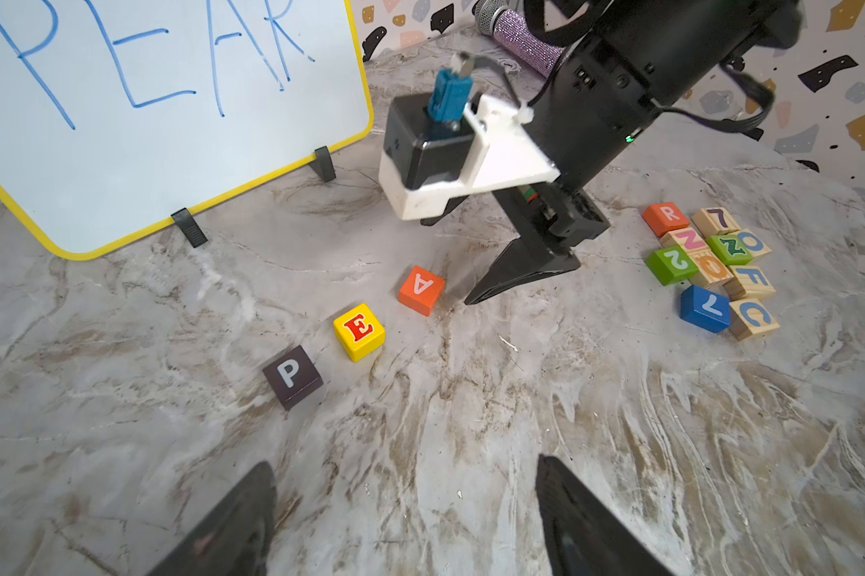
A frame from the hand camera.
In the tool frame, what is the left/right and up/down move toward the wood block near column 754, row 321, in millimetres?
Right 292mm; down 71mm.

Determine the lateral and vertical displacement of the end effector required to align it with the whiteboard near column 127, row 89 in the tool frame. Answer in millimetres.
Left 204mm; up 92mm.

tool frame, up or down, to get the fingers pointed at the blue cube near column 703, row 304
Down.

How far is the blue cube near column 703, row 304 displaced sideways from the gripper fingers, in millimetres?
Right 253mm.

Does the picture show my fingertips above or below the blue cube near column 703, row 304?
Below.

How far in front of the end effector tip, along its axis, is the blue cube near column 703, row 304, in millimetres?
About 192mm.

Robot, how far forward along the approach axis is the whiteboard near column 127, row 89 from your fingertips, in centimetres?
About 21.9cm.

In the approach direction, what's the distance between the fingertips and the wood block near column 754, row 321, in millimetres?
About 182mm.

